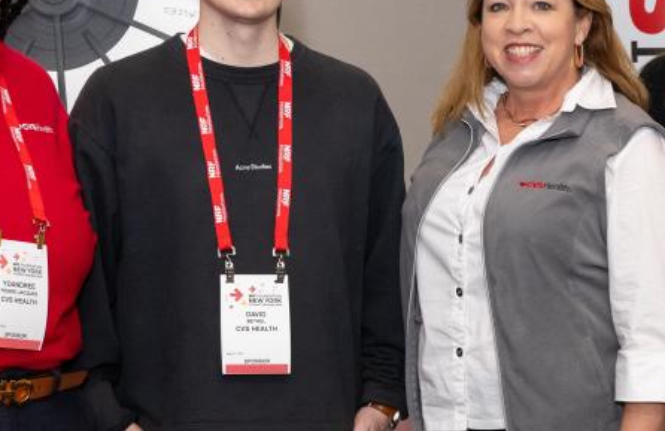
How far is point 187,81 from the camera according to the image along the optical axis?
214 centimetres

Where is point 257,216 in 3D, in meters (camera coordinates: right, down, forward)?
(-0.13, 0.00, 2.08)

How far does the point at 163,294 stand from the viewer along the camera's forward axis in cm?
208

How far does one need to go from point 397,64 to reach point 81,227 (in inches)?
90.3

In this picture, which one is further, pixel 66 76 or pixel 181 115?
pixel 66 76

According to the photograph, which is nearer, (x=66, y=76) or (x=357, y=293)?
(x=357, y=293)

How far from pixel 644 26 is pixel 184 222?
1467mm

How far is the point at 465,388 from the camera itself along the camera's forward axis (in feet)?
6.51

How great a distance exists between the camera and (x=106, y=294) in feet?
6.86

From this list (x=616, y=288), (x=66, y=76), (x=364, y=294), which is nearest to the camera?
(x=616, y=288)

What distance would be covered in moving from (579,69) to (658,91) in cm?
20

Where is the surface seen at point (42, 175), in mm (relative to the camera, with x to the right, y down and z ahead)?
(-487, -68, 2034)

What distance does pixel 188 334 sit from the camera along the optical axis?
6.71 ft

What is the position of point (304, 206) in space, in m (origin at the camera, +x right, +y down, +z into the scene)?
(-0.05, -0.02, 2.10)

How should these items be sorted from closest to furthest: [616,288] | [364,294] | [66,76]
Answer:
1. [616,288]
2. [364,294]
3. [66,76]

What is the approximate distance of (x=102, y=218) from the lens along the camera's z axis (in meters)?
2.10

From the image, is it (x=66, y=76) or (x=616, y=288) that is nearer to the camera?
(x=616, y=288)

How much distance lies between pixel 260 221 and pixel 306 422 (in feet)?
1.16

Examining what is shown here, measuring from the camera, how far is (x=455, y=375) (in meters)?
2.00

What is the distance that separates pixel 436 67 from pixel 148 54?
6.93ft

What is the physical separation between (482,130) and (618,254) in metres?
0.40

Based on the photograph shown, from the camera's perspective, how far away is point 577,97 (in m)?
2.02

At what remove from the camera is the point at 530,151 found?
6.62 ft
